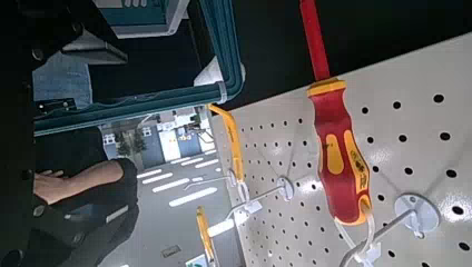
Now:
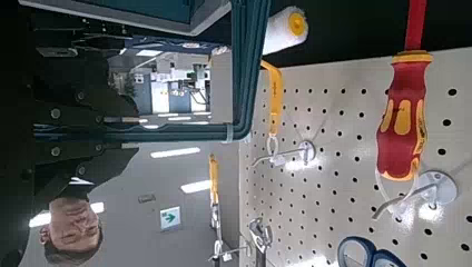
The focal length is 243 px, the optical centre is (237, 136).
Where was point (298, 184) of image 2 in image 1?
[288, 223]
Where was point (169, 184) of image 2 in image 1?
[191, 231]
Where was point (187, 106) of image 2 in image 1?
[197, 147]
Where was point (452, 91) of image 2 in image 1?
[396, 104]
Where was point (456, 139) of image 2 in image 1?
[418, 155]
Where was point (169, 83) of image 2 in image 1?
[176, 130]
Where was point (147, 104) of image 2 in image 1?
[158, 154]
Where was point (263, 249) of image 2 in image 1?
out of view
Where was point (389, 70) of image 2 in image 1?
hidden
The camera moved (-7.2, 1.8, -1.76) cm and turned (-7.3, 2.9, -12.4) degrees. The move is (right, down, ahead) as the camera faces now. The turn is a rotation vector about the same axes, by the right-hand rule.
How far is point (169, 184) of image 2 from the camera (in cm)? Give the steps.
Same point in image 1: (191, 231)
Lens distortion: small
With the camera's turn undone = (191, 231) rotated by (7.3, -2.9, 12.4) degrees = (165, 185)
Disparity in x = 165 − 169 = -4 px, too small to triangulate
Depth by eye ≈ 355.8 cm
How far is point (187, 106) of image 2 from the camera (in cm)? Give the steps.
Same point in image 1: (197, 147)
Lens distortion: small
With the camera's turn undone = (197, 147) rotated by (7.3, -2.9, 12.4) degrees = (186, 106)
Disparity in x = 186 − 187 = -1 px, too small to triangulate
Depth by eye ≈ 430.7 cm
